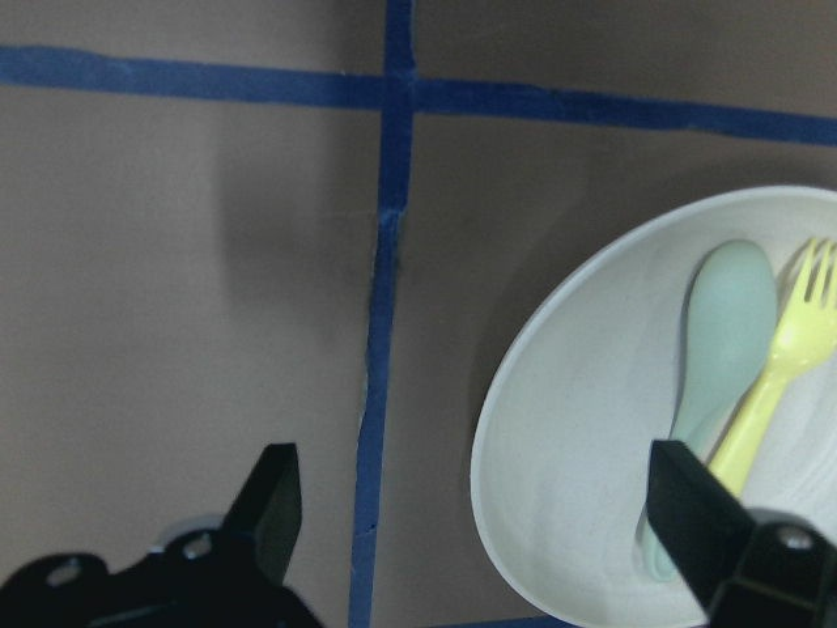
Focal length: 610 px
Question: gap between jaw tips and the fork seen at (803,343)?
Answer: 155mm.

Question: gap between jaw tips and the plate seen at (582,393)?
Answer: 104mm.

